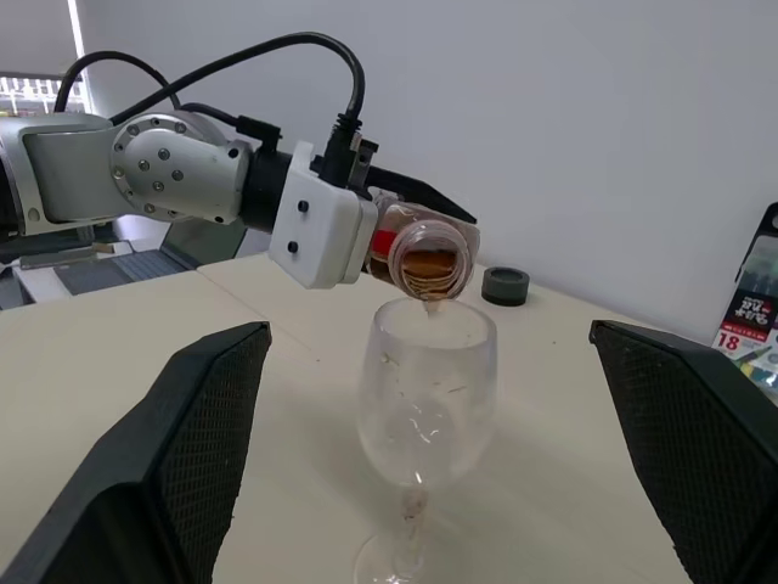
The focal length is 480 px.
To pick up the bottle near 439,243, how wide is it across, in metres?
0.052 metres
